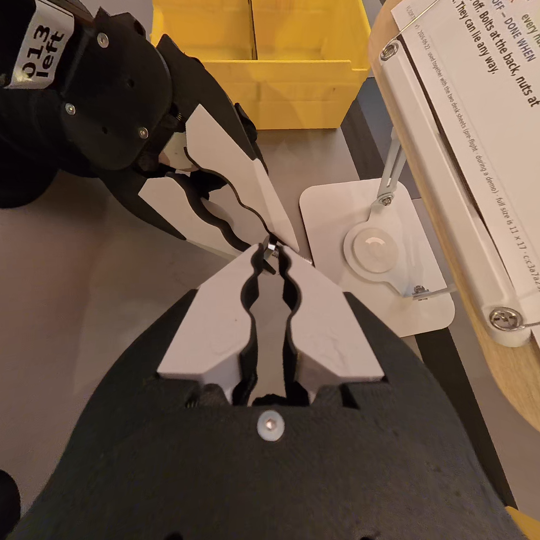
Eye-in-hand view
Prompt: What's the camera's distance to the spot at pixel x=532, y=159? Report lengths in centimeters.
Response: 12.1 cm

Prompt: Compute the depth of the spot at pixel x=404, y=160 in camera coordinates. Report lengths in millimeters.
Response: 246 mm

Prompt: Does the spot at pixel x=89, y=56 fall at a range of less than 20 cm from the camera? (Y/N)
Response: Y

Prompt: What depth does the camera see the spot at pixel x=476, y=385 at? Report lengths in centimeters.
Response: 27.0 cm

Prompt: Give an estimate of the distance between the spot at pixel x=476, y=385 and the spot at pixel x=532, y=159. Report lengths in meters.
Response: 0.268 m

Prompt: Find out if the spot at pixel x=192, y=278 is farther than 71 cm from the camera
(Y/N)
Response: N

